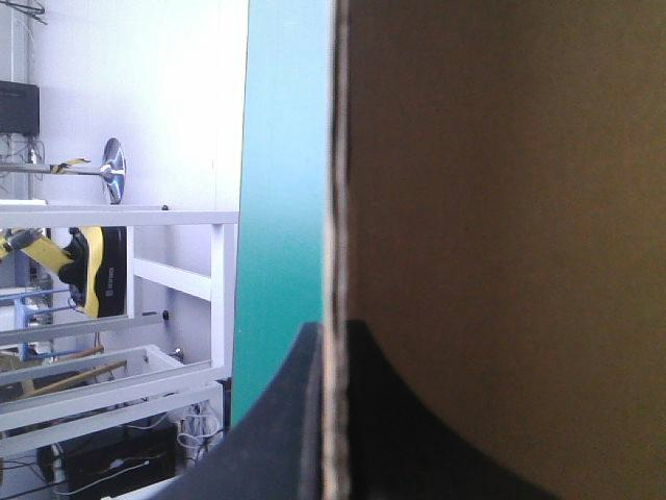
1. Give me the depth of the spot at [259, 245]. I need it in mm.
472 mm.
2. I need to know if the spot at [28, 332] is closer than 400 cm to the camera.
Yes.
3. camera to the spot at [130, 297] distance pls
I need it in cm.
311.8 cm.
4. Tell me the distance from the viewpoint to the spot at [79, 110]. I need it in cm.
399.7 cm.
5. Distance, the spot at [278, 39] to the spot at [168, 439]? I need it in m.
2.144 m.
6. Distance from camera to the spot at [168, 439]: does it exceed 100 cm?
Yes.
